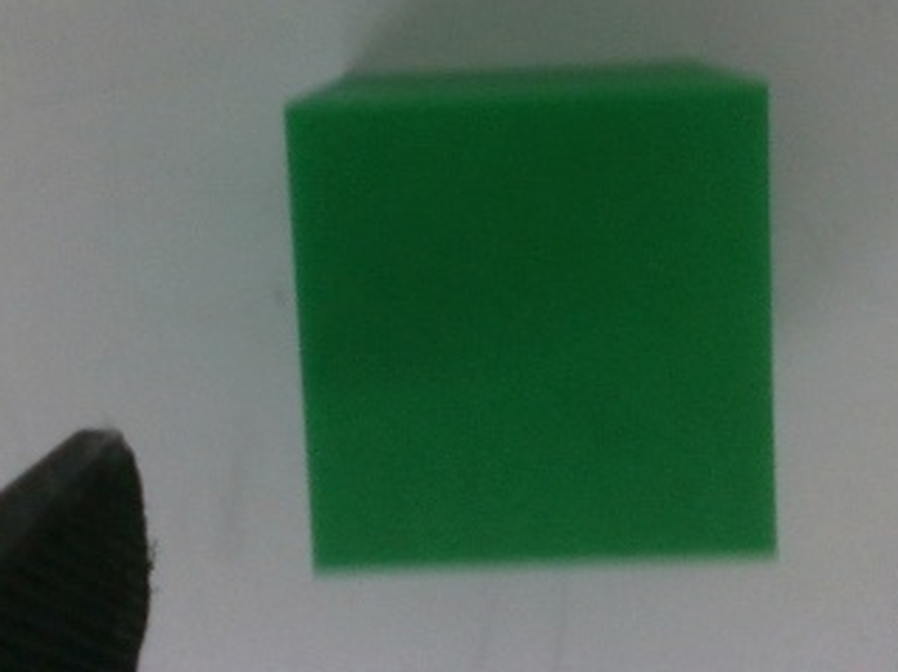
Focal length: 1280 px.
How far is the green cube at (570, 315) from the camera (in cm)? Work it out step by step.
Actual size ≈ 5.1 cm
Endpoints: (300, 325), (768, 308)
Size in the image = √((768 − 300)² + (325 − 308)²) = 468 px
Depth = focal length × actual size ÷ size in the image = 1280 × 5.1 ÷ 468 = 13.9 cm
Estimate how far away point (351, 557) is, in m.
0.14
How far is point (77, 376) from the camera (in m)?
0.18
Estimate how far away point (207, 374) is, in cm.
18.4
